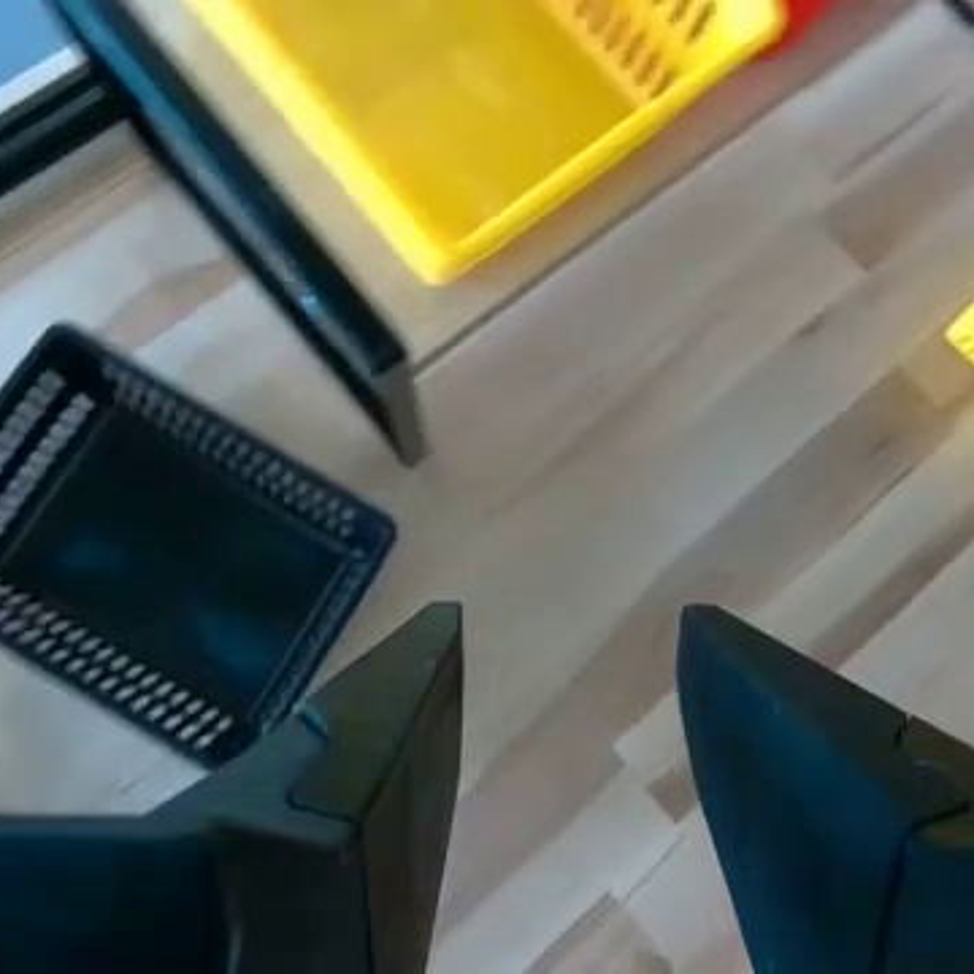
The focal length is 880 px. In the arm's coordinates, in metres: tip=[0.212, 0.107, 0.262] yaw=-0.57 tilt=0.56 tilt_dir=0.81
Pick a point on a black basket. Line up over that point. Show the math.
Black basket: at (139, 569)
Going straight down, the gripper lands at: (454, 668)
Offset right in the picture ≈ -0.134 m
Offset up in the picture ≈ 0.041 m
Picture right, in the arm's axes = (cos(yaw), sin(yaw)) = (cos(-0.57), sin(-0.57)) = (0.842, -0.540)
Picture up, in the arm's axes = (-sin(yaw), cos(yaw)) = (0.540, 0.842)
Move = offset right × picture right + offset up × picture up = -0.134 × (0.842, -0.540) + 0.041 × (0.540, 0.842) = (-0.091, 0.107) m
New position = tip + move = (0.212, 0.107) + (-0.091, 0.107) = (0.121, 0.214) m
Distance to move = √((-0.091)² + 0.107²) = 0.140 m
Already lined up (within 0.02 m)? 0.140 ≥ 0.02, so no
